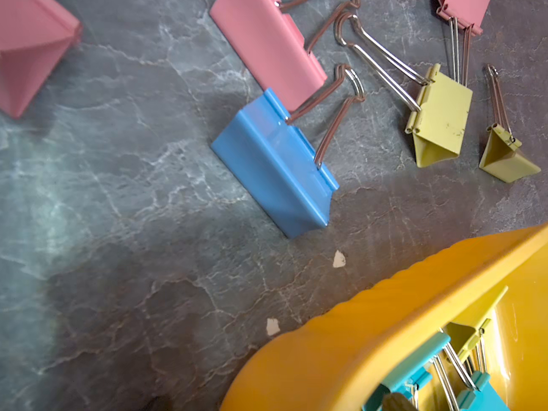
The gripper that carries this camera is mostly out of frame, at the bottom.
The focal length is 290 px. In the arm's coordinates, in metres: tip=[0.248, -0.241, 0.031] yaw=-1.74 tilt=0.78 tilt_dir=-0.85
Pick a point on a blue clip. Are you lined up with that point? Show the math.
Blue clip: pixel (267, 152)
Where the gripper would land if lowered vertically: (246, 385)
Offset right in the image ≈ -0.004 m
Offset up in the image ≈ 0.083 m
Image right, in the arm's axes = (cos(yaw), sin(yaw)) = (cos(-1.74), sin(-1.74)) = (-0.168, -0.986)
Image up, in the arm's axes = (-sin(yaw), cos(yaw)) = (0.986, -0.168)
Move = offset right × image right + offset up × image up = -0.004 × (-0.168, -0.986) + 0.083 × (0.986, -0.168) = (0.083, -0.010) m
Target = tip + move = (0.248, -0.241) + (0.083, -0.010) = (0.331, -0.251) m
Length of the move = √(0.083² + (-0.010)²) = 0.084 m
Lined up (within 0.02 m)? 0.084 ≥ 0.02, so no
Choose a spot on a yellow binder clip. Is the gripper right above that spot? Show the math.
Yellow binder clip: pixel (436, 124)
Where the gripper would land if lowered vertically: (246, 385)
Offset right in the image ≈ 0.117 m
Offset up in the image ≈ 0.128 m
Image right, in the arm's axes = (cos(yaw), sin(yaw)) = (cos(-1.74), sin(-1.74)) = (-0.168, -0.986)
Image up, in the arm's axes = (-sin(yaw), cos(yaw)) = (0.986, -0.168)
Move = offset right × image right + offset up × image up = 0.117 × (-0.168, -0.986) + 0.128 × (0.986, -0.168) = (0.107, -0.137) m
Target = tip + move = (0.248, -0.241) + (0.107, -0.137) = (0.355, -0.378) m
Length of the move = √(0.107² + (-0.137)²) = 0.174 m
Lined up (within 0.02 m)? 0.174 ≥ 0.02, so no
